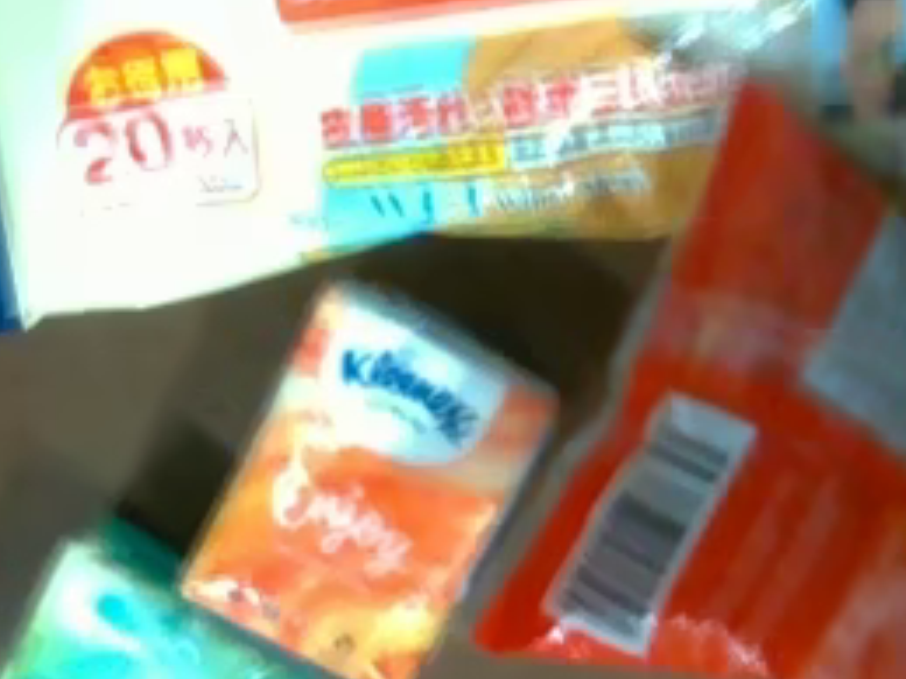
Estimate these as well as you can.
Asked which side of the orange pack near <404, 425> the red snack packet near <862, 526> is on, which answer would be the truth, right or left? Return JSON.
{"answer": "right"}
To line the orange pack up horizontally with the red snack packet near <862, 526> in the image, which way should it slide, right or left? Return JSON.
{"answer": "right"}
